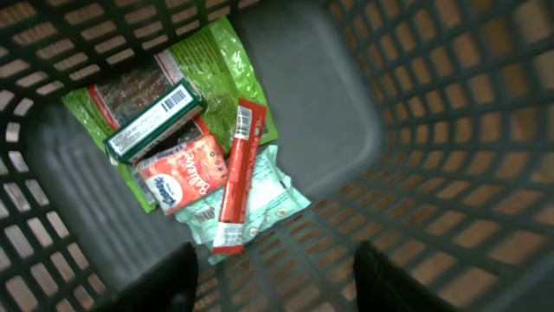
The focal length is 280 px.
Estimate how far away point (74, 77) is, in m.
0.261
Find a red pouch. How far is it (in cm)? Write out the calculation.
Location: (186, 173)
Endpoints: (150, 190), (221, 155)
Size in the image = √((221 − 150)² + (190 − 155)²) = 79 px
Actual size ≈ 7.2 cm
Distance from the camera = focal length × actual size ÷ size in the image = 280 × 7.2 ÷ 79 = 25.5 cm
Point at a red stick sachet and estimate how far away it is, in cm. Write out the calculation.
Location: (235, 178)
Endpoints: (226, 254), (253, 102)
Size in the image = √((253 − 226)² + (254 − 102)²) = 154 px
Actual size ≈ 15.6 cm
Distance from the camera = focal length × actual size ÷ size in the image = 280 × 15.6 ÷ 154 = 28.4 cm
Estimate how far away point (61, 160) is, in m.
0.282
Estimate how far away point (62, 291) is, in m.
0.227
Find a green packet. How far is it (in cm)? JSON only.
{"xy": [225, 65], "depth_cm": 29.7}
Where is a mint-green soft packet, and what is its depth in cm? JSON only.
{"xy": [272, 204], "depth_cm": 29.4}
